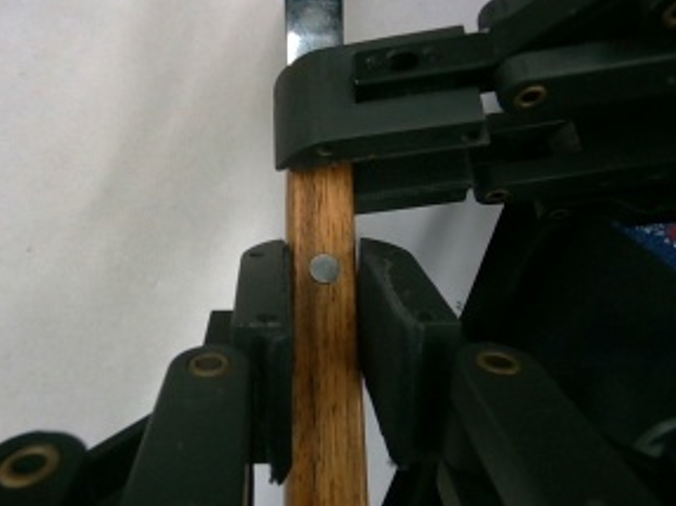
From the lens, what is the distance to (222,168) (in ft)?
0.578

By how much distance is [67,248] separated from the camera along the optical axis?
0.519ft

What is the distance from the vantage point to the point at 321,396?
86 mm

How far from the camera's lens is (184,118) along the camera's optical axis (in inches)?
6.86

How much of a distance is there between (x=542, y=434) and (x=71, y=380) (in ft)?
0.483

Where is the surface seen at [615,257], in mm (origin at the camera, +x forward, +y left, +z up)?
(228, -115, -2)

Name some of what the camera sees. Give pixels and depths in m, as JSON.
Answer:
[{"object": "blade", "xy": [312, 5], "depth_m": 0.101}, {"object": "handle", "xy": [323, 354], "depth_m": 0.085}]

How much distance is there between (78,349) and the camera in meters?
0.156

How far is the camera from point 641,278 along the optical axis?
0.229m

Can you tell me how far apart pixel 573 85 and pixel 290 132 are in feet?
0.165

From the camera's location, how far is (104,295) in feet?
0.525

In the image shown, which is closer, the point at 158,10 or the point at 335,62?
the point at 335,62

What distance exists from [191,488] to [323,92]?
0.224ft

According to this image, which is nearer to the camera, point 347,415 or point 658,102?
point 347,415

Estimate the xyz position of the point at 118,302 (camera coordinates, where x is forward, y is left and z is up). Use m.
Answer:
(0.161, 0.072, -0.016)

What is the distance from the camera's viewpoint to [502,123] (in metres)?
0.111

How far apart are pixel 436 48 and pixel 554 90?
0.022 m

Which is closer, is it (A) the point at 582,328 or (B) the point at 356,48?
(B) the point at 356,48
